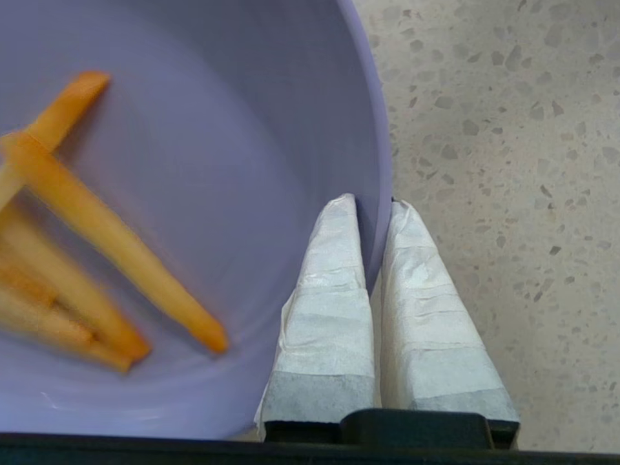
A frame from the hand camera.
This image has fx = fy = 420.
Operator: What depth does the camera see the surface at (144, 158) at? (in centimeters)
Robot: 14.5 cm
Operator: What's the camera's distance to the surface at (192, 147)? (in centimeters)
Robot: 14.3 cm
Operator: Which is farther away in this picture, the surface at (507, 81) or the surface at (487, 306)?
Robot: the surface at (487, 306)
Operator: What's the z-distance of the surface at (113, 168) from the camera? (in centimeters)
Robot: 14.7 cm
